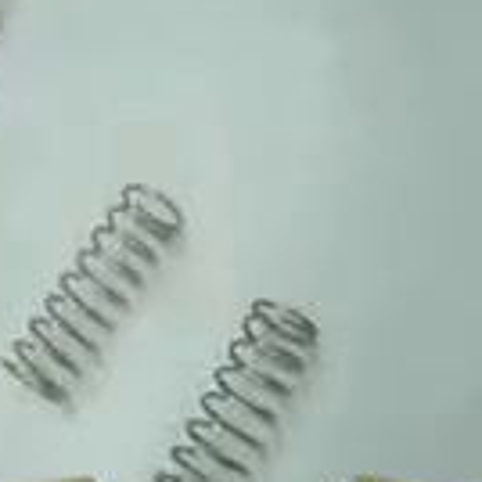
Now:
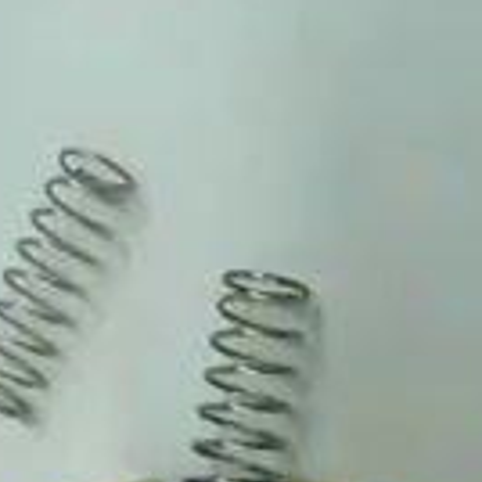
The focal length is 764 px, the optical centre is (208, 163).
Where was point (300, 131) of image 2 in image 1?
[327, 199]
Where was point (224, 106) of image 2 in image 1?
[267, 170]
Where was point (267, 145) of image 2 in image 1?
[298, 207]
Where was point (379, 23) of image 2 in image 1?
[405, 121]
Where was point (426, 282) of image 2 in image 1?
[415, 333]
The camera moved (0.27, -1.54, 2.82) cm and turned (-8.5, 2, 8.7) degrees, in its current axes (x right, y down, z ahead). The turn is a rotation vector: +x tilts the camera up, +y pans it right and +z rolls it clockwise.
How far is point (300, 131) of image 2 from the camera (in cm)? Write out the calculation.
In image 1: (327, 199)
Lens distortion: small
Corrected for the turn = (327, 199) rotated by (8.5, -2, -8.7) degrees = (296, 69)
Parallax in y = 69 - 131 = -62 px
Pixels from centre = 69 - 163 = -94 px
Depth = (focal length · move down - pixels from centre · move ahead) / parallax = (764 · (-1.54) - (-94) · 2.82) / (-62) = (-1176.56 - (-265.08)) / (-62) = -911.48 / (-62) = 14.7 cm
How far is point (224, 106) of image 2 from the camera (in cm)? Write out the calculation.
In image 1: (267, 170)
Lens distortion: small
Corrected for the turn = (267, 170) rotated by (8.5, -2, -8.7) degrees = (232, 49)
Parallax in y = 49 - 106 = -57 px
Pixels from centre = 49 - 163 = -114 px
Depth = (focal length · move down - pixels from centre · move ahead) / parallax = (764 · (-1.54) - (-114) · 2.82) / (-57) = (-1176.56 - (-321.48)) / (-57) = -855.08 / (-57) = 15.0 cm
